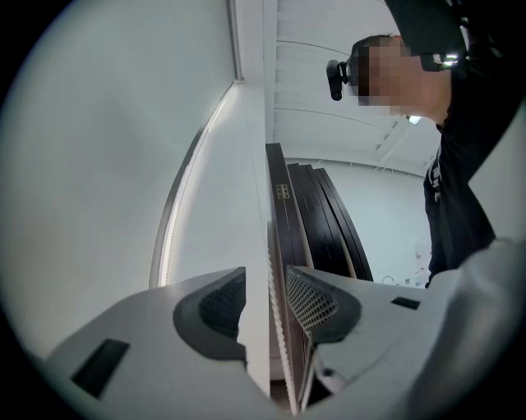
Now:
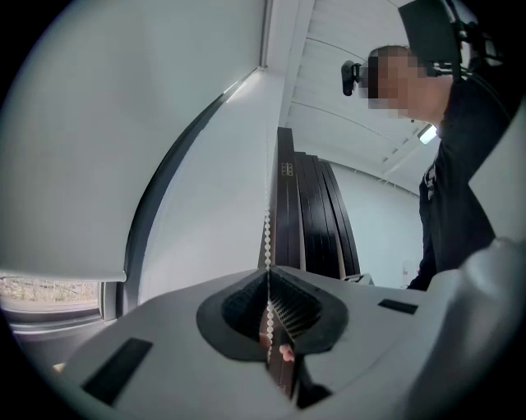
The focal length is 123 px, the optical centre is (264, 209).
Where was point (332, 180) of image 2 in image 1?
[329, 184]
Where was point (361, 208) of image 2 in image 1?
[363, 201]
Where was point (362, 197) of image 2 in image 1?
[362, 189]
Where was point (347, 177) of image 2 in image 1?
[343, 172]
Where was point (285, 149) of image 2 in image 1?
[277, 166]
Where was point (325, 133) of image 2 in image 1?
[314, 132]
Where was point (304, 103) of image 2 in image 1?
[288, 107]
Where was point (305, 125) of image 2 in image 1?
[293, 128]
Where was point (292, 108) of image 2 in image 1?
[277, 114]
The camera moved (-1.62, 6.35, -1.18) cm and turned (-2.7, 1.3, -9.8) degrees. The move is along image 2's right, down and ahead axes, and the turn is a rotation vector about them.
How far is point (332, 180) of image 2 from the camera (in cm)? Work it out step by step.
Same point in image 1: (329, 184)
Lens distortion: too large to triangulate
Estimated depth ~ 52.3 cm
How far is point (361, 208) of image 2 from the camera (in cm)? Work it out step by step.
Same point in image 1: (363, 201)
Lens distortion: too large to triangulate
Estimated depth ~ 153.3 cm
